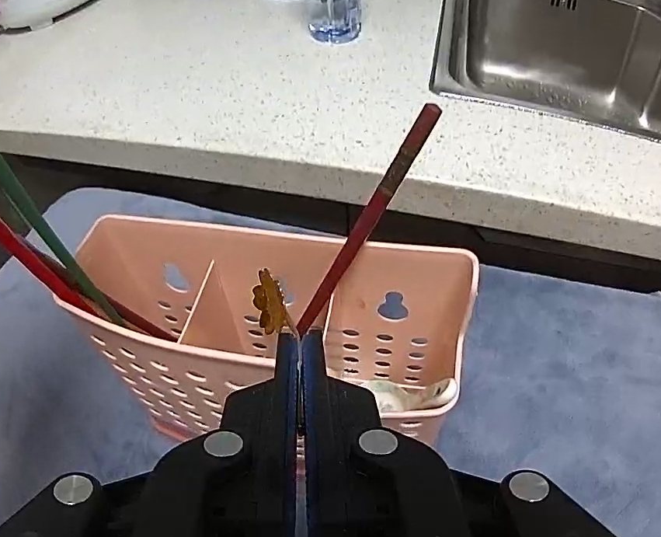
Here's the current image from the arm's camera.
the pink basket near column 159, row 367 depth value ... 0.206 meters
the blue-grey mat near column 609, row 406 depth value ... 0.285 meters
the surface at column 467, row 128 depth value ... 0.379 meters
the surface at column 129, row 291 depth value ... 0.254 meters
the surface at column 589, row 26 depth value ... 0.626 meters
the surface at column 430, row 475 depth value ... 0.073 meters
